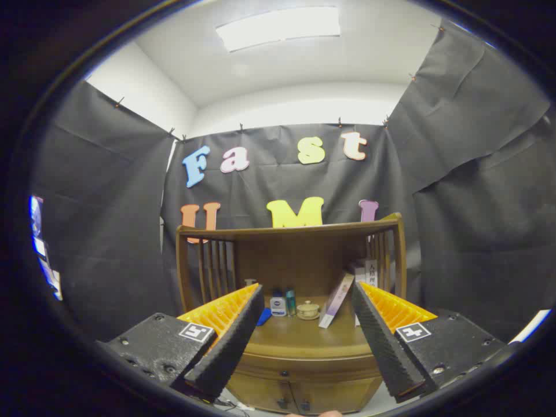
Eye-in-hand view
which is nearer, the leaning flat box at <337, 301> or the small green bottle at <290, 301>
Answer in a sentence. The nearer one is the leaning flat box.
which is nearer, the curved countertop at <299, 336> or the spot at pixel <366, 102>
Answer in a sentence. The nearer one is the curved countertop at <299, 336>.
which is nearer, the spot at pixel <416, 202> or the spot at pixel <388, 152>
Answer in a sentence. The nearer one is the spot at pixel <416, 202>.
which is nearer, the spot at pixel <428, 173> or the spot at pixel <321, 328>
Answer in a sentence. The nearer one is the spot at pixel <321, 328>.
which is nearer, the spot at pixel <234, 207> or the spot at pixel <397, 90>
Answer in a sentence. The nearer one is the spot at pixel <234, 207>.
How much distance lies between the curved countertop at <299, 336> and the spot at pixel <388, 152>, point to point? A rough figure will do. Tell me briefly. Roughly 54 inches in a straight line.
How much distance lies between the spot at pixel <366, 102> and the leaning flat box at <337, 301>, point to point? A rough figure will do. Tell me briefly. 92 inches
